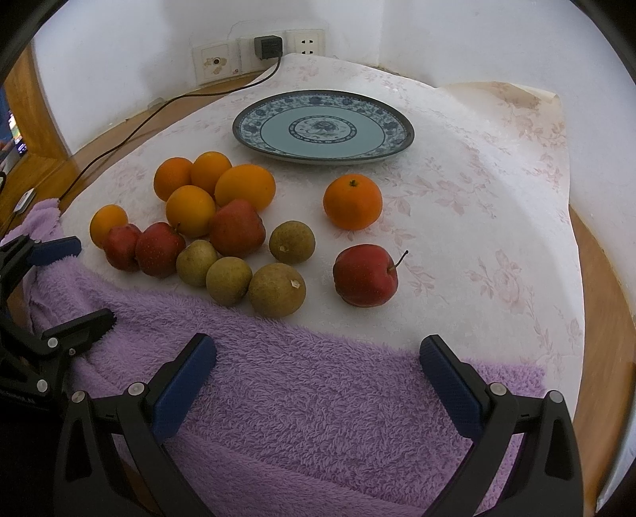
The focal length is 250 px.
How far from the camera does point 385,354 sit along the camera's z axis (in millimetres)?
107

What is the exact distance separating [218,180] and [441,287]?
6.07 inches

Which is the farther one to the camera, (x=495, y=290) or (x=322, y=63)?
(x=322, y=63)

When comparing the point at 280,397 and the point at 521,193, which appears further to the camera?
the point at 521,193

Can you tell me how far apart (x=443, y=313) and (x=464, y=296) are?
0.020 metres

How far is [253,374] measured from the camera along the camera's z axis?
0.100 metres

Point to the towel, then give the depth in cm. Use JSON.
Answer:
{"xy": [318, 398], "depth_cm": 9.5}

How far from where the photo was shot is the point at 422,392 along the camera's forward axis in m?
0.095

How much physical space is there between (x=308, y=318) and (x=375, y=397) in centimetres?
5.1

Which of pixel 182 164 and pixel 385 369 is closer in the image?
pixel 385 369

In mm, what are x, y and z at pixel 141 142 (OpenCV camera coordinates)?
(-245, -173, 238)

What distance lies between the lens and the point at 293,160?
0.548 ft

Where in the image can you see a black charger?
(268, 47)

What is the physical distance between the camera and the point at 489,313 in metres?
0.122

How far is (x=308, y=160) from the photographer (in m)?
0.162

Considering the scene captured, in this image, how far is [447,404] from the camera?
0.239 ft

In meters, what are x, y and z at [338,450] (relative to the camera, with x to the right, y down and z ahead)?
(0.008, 0.076, 0.081)

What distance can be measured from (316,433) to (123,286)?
14.9 centimetres

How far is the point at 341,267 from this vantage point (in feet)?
0.366

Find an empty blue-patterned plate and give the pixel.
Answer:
(254, 139)
